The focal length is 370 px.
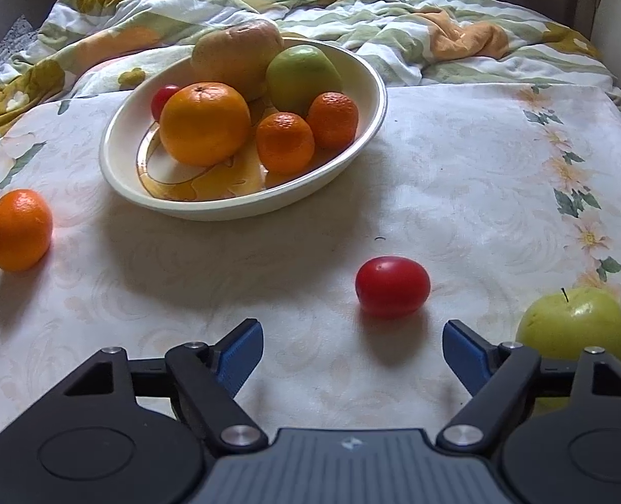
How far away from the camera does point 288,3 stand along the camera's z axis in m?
0.845

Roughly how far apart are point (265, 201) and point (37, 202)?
0.528 ft

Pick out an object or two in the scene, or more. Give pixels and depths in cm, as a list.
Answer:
- green apple (574, 325): 11.4 cm
- bowl (223, 211): 17.9 cm
- red tomato (392, 286): 16.0 cm

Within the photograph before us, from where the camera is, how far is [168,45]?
0.746 meters

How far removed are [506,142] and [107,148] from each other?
274 mm

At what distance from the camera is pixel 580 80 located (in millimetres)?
567

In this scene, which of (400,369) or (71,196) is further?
(71,196)

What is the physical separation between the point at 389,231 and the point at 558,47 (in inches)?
34.07

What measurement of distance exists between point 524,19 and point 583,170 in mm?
871

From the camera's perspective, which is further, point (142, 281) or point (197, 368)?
point (142, 281)

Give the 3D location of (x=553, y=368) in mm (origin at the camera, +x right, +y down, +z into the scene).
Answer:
(60, 30, 78)

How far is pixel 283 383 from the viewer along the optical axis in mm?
159

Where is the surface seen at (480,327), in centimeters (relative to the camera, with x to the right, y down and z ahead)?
(7.9, 3.7, 16.4)

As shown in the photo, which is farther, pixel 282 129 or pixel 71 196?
pixel 71 196

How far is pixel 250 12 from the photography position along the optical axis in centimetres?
74.5

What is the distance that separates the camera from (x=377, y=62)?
0.531 m

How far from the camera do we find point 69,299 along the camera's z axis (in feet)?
0.629

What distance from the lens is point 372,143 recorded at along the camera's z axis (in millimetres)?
242
